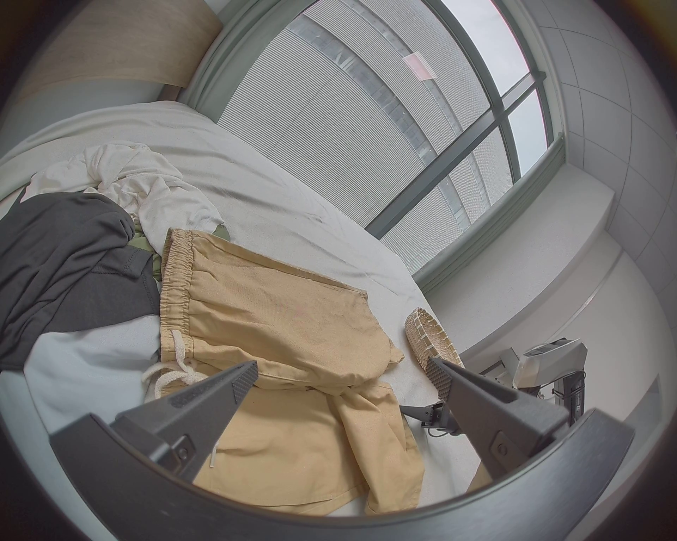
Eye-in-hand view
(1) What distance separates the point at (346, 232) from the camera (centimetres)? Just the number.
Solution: 89.6
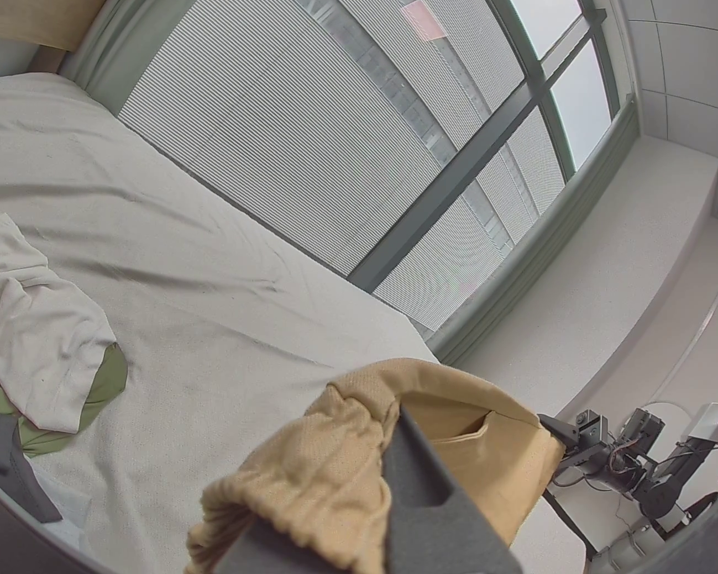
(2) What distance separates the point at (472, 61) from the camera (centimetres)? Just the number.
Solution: 112.2
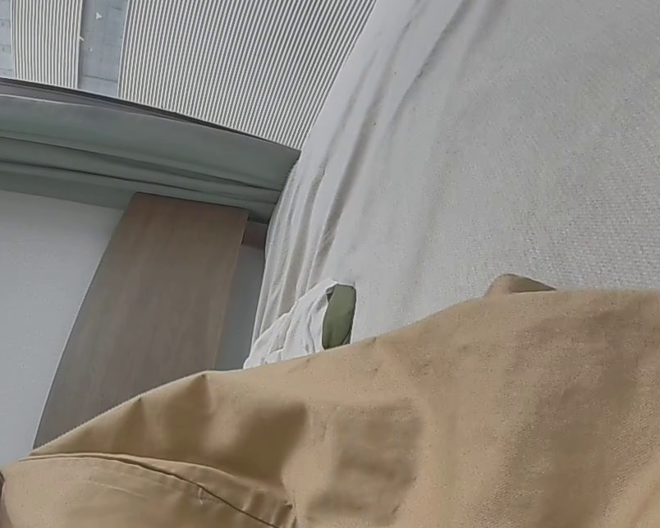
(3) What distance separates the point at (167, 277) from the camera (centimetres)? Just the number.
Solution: 121.6
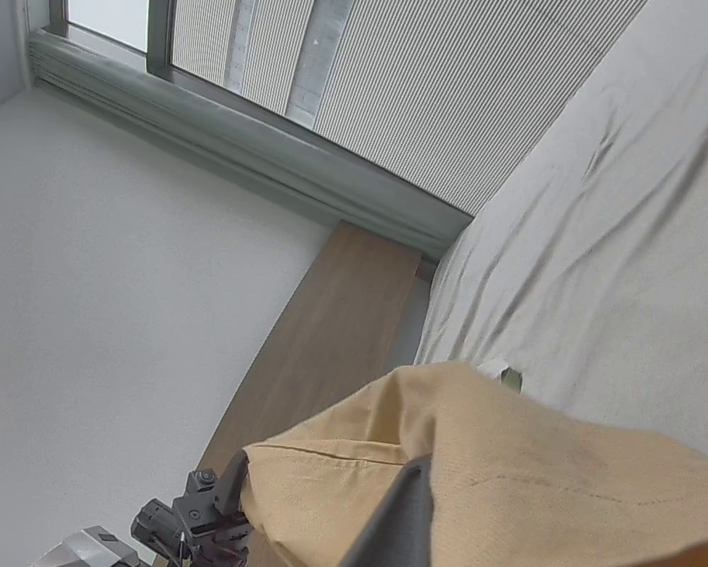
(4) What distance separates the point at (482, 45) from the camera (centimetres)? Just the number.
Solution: 98.6
